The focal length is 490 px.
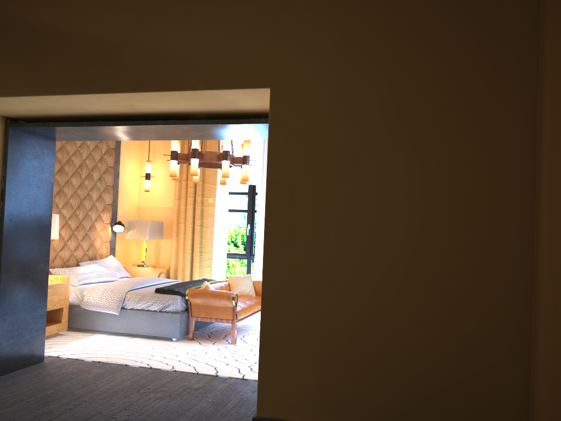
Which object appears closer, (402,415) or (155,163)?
(402,415)

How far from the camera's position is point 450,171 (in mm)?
2722

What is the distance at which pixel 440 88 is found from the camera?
2.75 meters

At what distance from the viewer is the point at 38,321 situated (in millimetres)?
4529

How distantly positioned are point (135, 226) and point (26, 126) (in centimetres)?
379

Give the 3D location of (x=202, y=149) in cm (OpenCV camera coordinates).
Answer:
(-129, -118, 807)

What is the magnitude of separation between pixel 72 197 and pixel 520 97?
5.84m

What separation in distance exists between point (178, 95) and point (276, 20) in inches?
31.5

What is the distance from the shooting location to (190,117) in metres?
3.84

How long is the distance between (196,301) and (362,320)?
326 centimetres

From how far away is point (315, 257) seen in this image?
2888 mm

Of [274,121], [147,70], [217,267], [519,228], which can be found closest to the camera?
[519,228]

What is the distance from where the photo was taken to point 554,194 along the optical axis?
91.0 inches

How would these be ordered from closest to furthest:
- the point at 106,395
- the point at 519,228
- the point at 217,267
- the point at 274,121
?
the point at 519,228 → the point at 274,121 → the point at 106,395 → the point at 217,267

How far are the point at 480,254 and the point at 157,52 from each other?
7.74 ft

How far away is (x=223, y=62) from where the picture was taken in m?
3.08

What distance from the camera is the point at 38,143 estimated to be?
4.46 metres

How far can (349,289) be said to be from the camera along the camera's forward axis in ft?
9.29

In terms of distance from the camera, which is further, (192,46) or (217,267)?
(217,267)

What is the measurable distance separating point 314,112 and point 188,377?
267 centimetres

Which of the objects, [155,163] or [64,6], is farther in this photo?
[155,163]

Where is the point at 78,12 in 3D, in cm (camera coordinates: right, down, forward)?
(-140, -143, 335)

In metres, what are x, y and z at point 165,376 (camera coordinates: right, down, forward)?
(-1.02, 1.38, 4.31)
